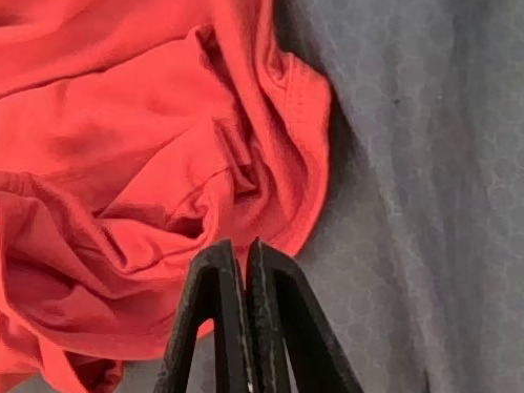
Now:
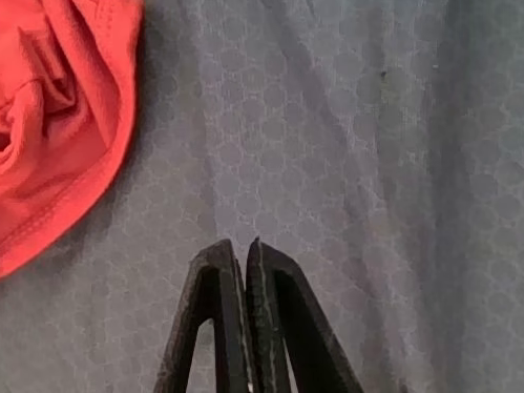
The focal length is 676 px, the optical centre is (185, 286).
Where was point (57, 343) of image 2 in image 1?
hidden
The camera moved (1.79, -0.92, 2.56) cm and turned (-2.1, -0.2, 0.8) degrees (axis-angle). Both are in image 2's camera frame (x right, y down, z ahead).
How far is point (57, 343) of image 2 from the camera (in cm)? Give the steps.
Match in image 1: hidden, so can't triangulate
Depth ≈ 26.5 cm
